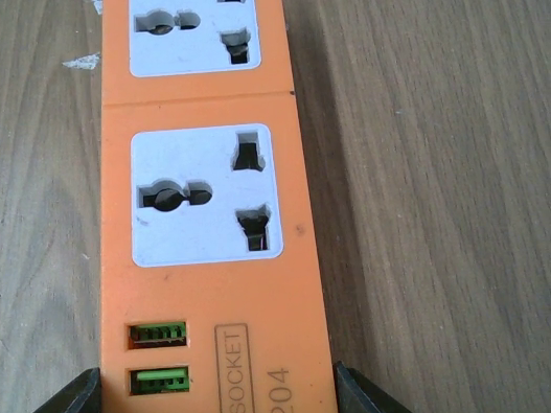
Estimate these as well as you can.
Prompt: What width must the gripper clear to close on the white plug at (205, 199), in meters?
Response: Best guess: 0.034 m.

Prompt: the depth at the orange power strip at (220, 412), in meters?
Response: Its depth is about 0.083 m.

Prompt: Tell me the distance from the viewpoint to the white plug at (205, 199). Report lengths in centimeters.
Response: I'd say 9.9 cm.

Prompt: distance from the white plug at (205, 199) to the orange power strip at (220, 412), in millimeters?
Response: Estimated: 48 mm.

